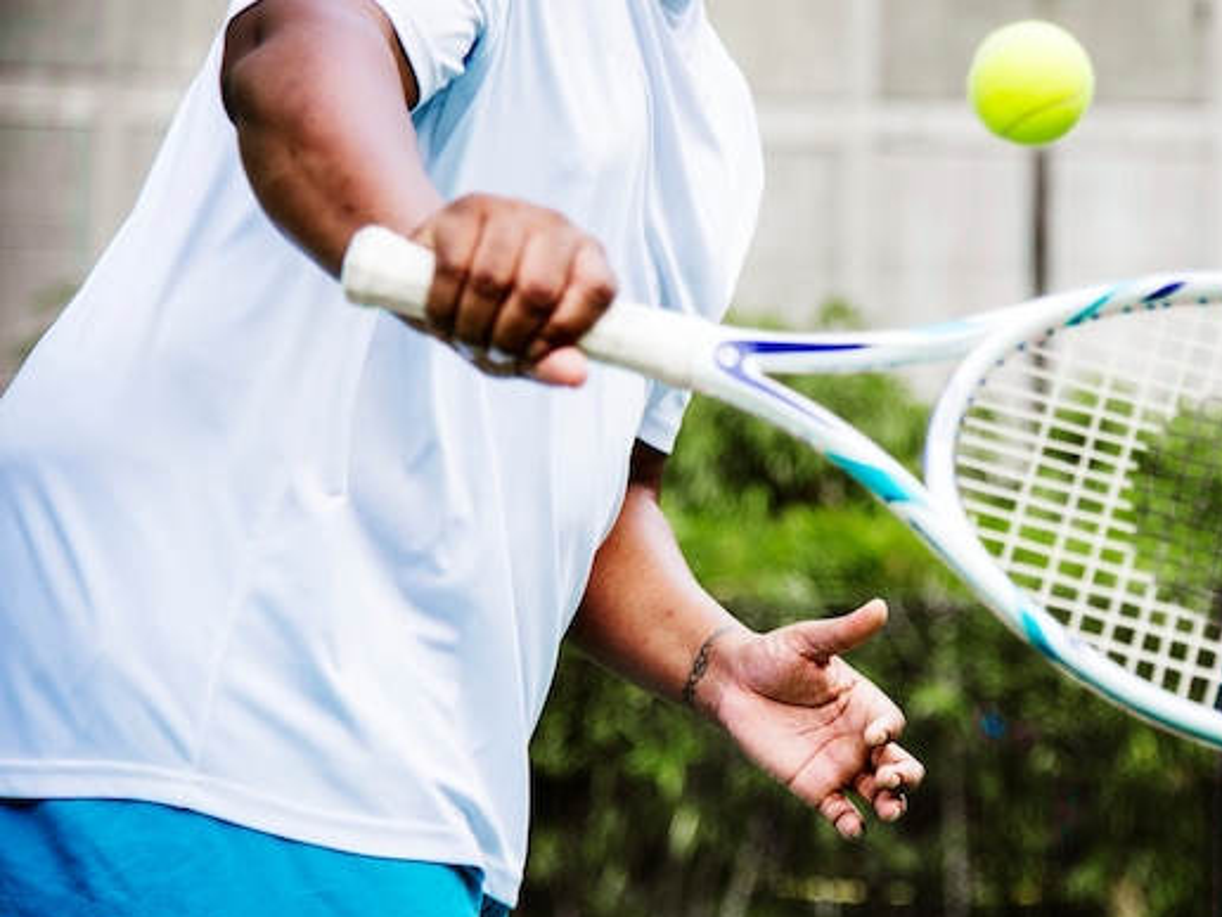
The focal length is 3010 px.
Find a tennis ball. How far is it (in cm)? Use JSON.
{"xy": [1031, 81], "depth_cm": 158.3}
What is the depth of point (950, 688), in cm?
179.9
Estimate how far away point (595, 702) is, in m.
1.834
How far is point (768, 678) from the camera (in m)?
0.902
